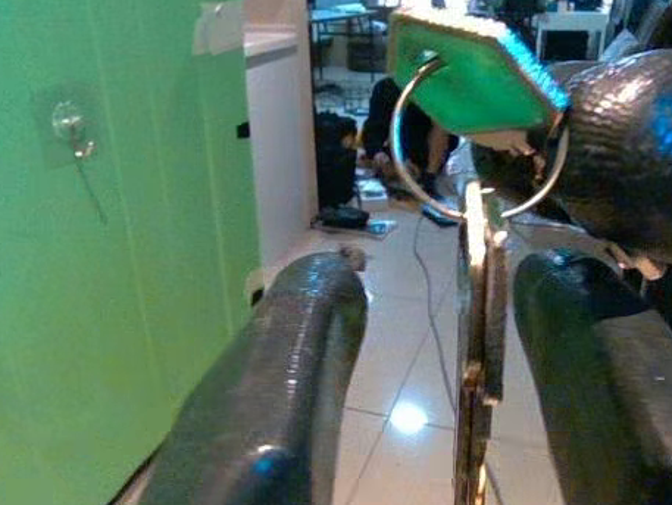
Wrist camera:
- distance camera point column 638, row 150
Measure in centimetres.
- About 6.5 centimetres.
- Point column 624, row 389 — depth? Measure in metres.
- The depth is 0.063 metres.
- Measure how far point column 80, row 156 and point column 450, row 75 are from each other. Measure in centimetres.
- Around 37.4 centimetres.
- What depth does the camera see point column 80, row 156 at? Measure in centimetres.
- The camera is 40.1 centimetres from point column 80, row 156.
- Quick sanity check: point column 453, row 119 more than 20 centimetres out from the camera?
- No.
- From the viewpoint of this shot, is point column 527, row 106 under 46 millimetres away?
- No.
